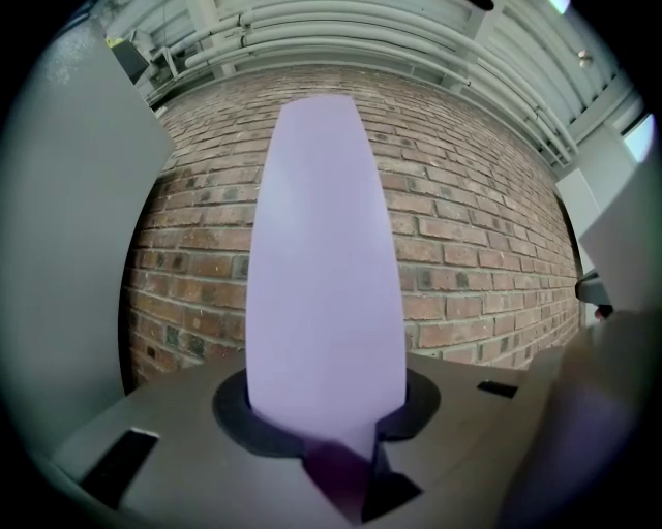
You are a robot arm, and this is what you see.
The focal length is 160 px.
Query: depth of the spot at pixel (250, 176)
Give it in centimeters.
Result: The camera is 33.4 cm from the spot at pixel (250, 176).
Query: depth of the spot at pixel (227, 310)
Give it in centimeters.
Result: The camera is 26.4 cm from the spot at pixel (227, 310).
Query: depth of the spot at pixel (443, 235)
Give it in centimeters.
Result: The camera is 31.1 cm from the spot at pixel (443, 235).
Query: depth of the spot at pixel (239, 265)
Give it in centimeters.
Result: The camera is 28.5 cm from the spot at pixel (239, 265).
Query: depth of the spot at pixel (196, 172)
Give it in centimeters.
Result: The camera is 34.2 cm from the spot at pixel (196, 172).
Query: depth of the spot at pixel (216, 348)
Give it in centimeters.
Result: The camera is 24.5 cm from the spot at pixel (216, 348).
